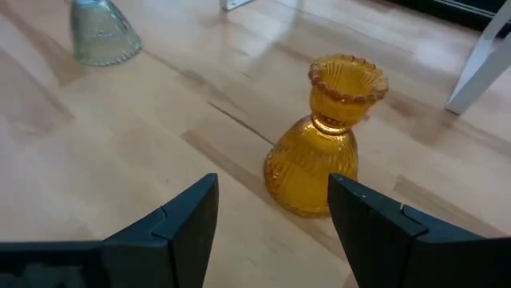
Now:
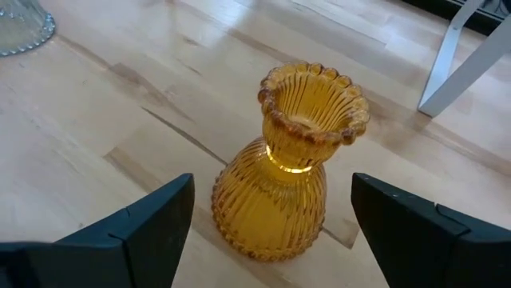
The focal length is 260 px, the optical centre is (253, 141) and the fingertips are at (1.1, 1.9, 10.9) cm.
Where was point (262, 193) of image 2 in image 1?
[306, 156]
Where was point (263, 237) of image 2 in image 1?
[305, 195]
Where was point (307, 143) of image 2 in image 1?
[343, 102]
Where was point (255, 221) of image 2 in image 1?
[299, 182]
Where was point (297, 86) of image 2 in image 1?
[335, 69]
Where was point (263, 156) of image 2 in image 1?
[307, 129]
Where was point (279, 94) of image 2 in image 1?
[322, 74]
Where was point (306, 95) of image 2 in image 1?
[342, 76]
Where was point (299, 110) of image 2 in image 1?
[337, 86]
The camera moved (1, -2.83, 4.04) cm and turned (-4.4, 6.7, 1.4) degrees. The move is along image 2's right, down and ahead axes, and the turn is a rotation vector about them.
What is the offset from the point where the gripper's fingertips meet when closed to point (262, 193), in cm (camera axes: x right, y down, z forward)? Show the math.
In image 1: (306, 156)
Lens distortion: small
Without the rotation = (306, 156) rotated by (4.4, -6.7, -1.4) degrees = (275, 135)
Parallax in y = 135 - 193 = -58 px
Pixels from centre = 135 - 141 = -6 px
Depth = (focal length * move down - pixels from centre * move ahead) / parallax = (260 * (-2.83) - (-6) * 4.04) / (-58) = (-735.8 - (-24.24)) / (-58) = -711.56 / (-58) = 12.3 cm
Right of the camera = (x - centre x) * depth / focal length = (262 - 253) * 12.3 / 260 = 0.4 cm
Down from the camera = (y - centre y) * depth / focal length = (193 - 141) * 12.3 / 260 = 2.5 cm
From the fingertips = (right, down, depth) - fingertips = (0.4, 2.5, 12.3) - (1.1, 1.9, 10.9) = (-0.7, 0.6, 1.4) cm
Would closing now pinch that exact spot? maybe
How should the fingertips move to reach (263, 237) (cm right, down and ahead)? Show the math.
In image 1: (305, 195)
Lens distortion: small
Without the rotation = (305, 195) rotated by (4.4, -6.7, -1.4) degrees = (275, 173)
Parallax in y = 173 - 237 = -64 px
Pixels from centre = 173 - 141 = 32 px
Depth = (focal length * move down - pixels from centre * move ahead) / parallax = (260 * (-2.83) - 32 * 4.04) / (-64) = (-735.8 - 129.28) / (-64) = -865.08 / (-64) = 13.5 cm
Right of the camera = (x - centre x) * depth / focal length = (263 - 253) * 13.5 / 260 = 0.5 cm
Down from the camera = (y - centre y) * depth / focal length = (237 - 141) * 13.5 / 260 = 5.0 cm
From the fingertips = (right, down, depth) - fingertips = (0.5, 5.0, 13.5) - (1.1, 1.9, 10.9) = (-0.6, 3.1, 2.6) cm
Would closing now pinch that exact spot? no
